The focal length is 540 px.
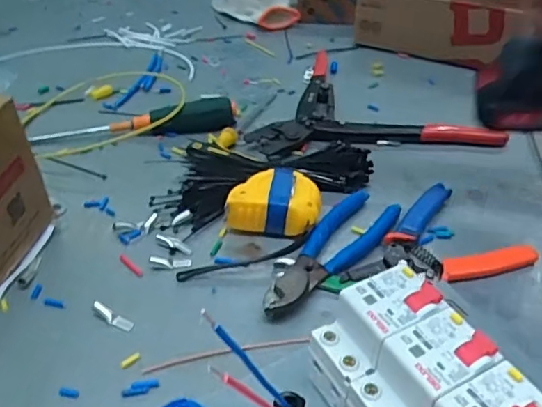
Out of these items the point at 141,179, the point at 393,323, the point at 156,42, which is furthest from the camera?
the point at 156,42

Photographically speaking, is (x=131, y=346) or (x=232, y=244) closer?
(x=131, y=346)

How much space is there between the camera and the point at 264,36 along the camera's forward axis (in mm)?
834

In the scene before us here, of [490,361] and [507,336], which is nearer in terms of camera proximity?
[490,361]

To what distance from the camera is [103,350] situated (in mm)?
360

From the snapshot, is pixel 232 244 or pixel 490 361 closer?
pixel 490 361

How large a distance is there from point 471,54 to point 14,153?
0.579 meters

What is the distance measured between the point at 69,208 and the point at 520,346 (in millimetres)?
372

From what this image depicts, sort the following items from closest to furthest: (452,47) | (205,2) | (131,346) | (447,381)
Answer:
(447,381), (131,346), (452,47), (205,2)

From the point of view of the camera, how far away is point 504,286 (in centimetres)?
40.3

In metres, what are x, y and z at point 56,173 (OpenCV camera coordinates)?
(-0.208, -0.029, 0.527)

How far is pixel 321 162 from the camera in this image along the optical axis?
0.497 metres

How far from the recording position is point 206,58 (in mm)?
761

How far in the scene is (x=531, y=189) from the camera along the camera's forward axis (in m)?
0.507

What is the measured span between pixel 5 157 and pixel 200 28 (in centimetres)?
54.0

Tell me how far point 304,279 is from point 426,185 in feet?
0.639

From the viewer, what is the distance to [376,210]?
1.586 feet

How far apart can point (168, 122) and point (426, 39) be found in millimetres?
379

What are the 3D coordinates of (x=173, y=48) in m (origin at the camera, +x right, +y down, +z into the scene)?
(-0.141, -0.225, 0.790)

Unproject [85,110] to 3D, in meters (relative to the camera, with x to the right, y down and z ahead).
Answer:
(-0.218, -0.109, 0.642)

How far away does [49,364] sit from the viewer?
1.154 ft

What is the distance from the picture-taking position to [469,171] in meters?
0.537

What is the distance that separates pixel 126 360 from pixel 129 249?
10.9 cm
